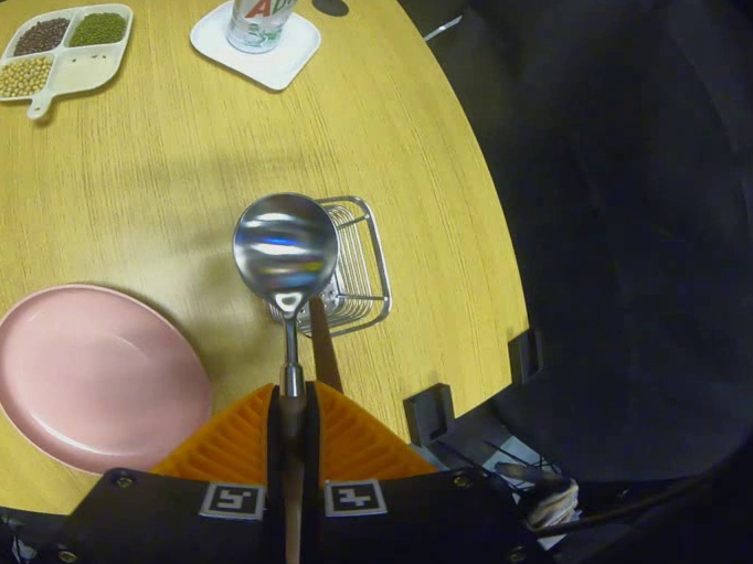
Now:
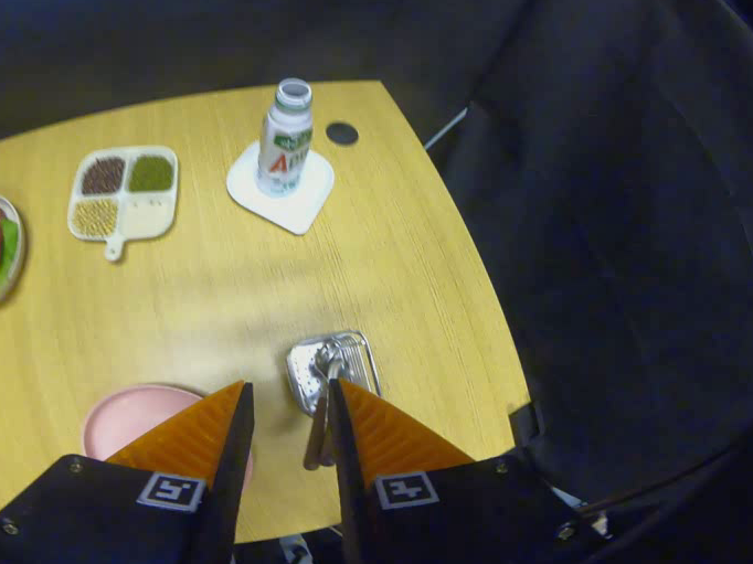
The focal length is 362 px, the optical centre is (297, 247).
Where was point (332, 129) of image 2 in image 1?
[320, 0]
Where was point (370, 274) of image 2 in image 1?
[361, 149]
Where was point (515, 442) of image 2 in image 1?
[512, 376]
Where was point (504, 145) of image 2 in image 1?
[499, 53]
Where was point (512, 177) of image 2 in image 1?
[505, 87]
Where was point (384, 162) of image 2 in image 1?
[377, 39]
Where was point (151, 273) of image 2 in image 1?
[84, 136]
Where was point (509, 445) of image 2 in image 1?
[506, 381]
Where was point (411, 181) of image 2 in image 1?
[406, 61]
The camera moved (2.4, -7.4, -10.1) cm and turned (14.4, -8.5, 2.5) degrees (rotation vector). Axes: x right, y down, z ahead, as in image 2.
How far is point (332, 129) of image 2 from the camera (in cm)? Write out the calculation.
In image 1: (320, 0)
Lens distortion: too large to triangulate
Depth ≈ 61.5 cm
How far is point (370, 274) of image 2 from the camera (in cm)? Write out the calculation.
In image 1: (361, 149)
Lens distortion: too large to triangulate
Depth ≈ 48.7 cm
